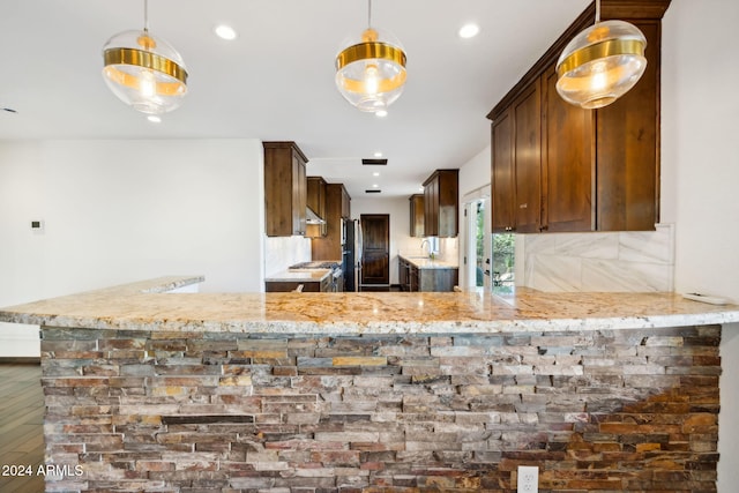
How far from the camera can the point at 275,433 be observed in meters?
1.28

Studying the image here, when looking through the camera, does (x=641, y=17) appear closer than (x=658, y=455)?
No

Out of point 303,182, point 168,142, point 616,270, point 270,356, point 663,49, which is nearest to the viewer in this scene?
point 270,356

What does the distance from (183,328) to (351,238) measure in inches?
278

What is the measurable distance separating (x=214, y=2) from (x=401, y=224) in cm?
769

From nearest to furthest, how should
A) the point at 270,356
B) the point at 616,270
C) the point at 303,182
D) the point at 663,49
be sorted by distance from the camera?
the point at 270,356 → the point at 663,49 → the point at 616,270 → the point at 303,182

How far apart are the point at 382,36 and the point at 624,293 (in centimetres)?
157

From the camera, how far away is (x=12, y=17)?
1.60 metres

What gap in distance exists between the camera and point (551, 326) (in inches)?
41.2

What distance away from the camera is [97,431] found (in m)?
1.28

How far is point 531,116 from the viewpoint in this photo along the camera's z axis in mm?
2076

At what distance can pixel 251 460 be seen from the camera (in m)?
1.28

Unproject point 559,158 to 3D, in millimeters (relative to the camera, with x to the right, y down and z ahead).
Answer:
(1095, -506, 1804)

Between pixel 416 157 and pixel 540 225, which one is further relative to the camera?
pixel 416 157

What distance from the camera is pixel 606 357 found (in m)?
1.26

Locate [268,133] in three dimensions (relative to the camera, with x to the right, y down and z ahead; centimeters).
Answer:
(-107, -120, 332)

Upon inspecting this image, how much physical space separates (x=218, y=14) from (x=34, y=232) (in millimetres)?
3795

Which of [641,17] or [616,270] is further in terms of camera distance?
[616,270]

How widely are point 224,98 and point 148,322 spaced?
6.73 ft

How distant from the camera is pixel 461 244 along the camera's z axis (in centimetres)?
500

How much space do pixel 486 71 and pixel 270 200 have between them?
8.65ft

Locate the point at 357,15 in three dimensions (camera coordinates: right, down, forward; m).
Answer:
(-0.06, -1.17, 1.58)

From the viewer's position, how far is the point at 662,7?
1483 millimetres
